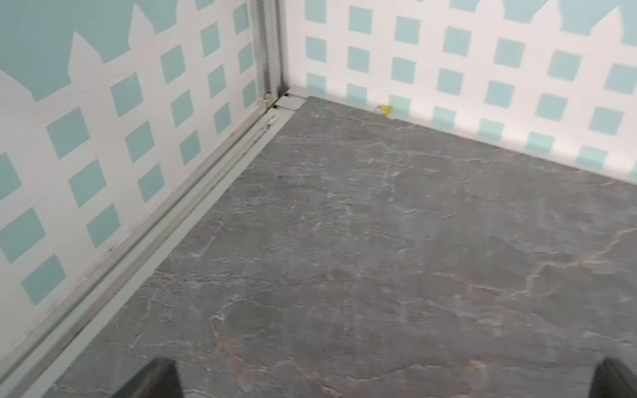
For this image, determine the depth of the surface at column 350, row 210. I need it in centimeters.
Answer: roughly 43.2 cm
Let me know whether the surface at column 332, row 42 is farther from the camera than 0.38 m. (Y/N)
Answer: Y
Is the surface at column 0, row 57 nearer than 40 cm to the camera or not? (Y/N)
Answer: Y
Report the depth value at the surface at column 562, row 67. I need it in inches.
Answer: roughly 17.4 in
